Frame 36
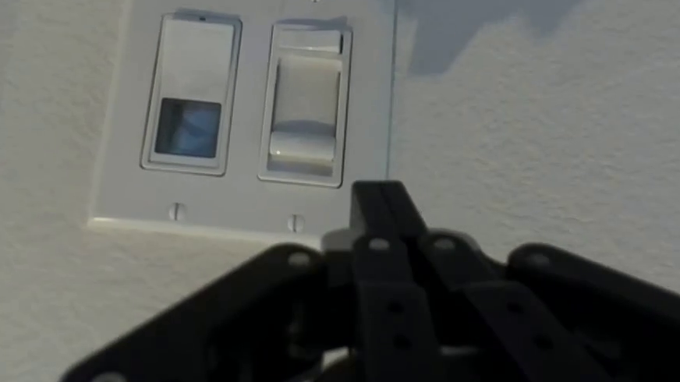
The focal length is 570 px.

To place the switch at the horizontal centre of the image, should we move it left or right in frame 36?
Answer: right
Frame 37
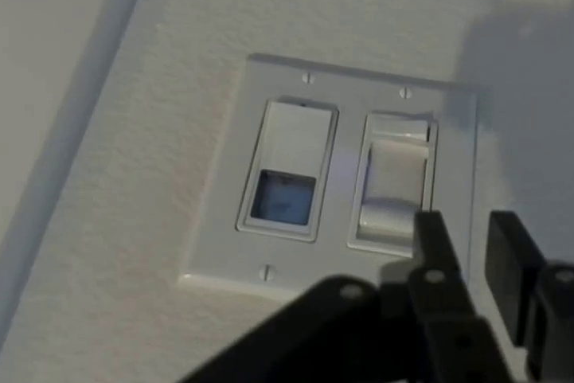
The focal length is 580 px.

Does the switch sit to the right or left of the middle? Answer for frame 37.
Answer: right
